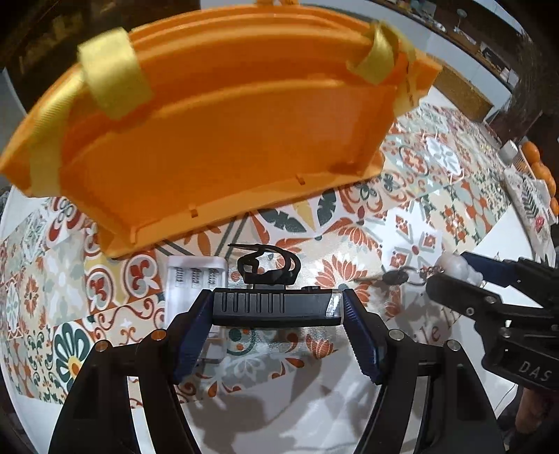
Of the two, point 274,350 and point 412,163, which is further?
point 412,163

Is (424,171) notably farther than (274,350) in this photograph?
Yes

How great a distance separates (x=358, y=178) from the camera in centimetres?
19.1

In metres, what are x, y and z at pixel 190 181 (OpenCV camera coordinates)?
(-0.059, -0.039, 0.136)

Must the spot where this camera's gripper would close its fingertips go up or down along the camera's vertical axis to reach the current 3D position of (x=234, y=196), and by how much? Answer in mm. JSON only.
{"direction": "up", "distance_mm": 69}

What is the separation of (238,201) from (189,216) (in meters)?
0.04

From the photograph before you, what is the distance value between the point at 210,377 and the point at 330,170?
20.5cm

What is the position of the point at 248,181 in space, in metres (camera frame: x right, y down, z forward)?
(-0.023, -0.045, 0.165)

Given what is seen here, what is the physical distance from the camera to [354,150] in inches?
6.79

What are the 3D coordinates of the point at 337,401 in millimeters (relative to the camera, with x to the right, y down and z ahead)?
(48, 130, 130)

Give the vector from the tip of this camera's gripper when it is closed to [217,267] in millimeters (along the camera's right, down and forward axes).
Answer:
(-43, -13, 20)

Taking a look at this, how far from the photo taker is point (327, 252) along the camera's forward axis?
0.584 feet

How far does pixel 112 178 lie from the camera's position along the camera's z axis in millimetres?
96

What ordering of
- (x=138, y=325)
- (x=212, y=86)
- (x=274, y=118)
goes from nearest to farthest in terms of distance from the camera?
(x=212, y=86), (x=274, y=118), (x=138, y=325)

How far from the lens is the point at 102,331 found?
0.13 meters

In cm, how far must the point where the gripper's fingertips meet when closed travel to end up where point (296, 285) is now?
3.8

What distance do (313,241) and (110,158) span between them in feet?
0.53

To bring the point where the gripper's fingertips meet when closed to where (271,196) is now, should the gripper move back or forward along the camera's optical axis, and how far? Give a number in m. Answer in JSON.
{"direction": "forward", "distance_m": 0.046}

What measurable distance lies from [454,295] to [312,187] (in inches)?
5.56

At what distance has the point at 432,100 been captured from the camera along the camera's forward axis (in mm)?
355

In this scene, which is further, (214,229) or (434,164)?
(434,164)

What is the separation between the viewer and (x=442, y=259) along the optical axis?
4.40 inches

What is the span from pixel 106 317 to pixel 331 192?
0.25 metres

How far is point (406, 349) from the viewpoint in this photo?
6.3cm

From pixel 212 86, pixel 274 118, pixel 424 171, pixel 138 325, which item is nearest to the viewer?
pixel 212 86

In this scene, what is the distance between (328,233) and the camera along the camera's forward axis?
185 mm

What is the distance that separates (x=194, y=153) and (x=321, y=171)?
11.8cm
